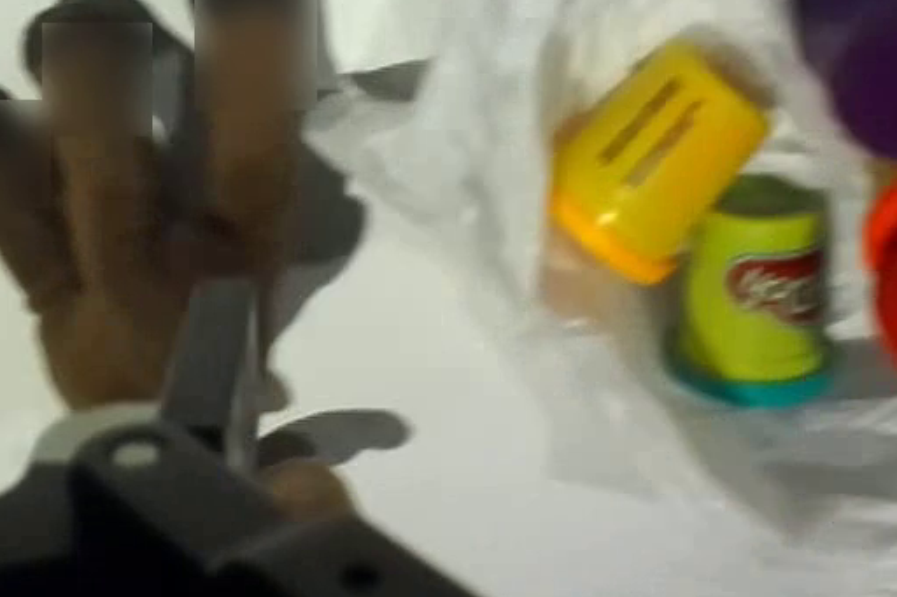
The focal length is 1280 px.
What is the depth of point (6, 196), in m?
0.377
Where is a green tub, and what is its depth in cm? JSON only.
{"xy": [754, 294], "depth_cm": 36.5}
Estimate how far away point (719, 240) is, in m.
0.365
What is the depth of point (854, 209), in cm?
38.8
